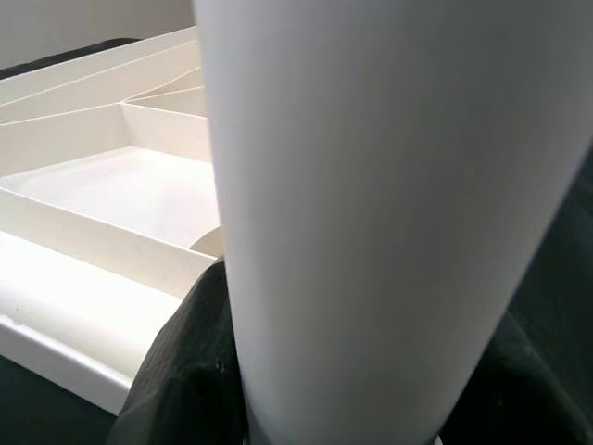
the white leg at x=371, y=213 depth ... 2 in
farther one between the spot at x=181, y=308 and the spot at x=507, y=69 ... the spot at x=181, y=308
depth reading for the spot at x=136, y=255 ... 6 in
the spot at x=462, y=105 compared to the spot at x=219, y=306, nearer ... the spot at x=462, y=105
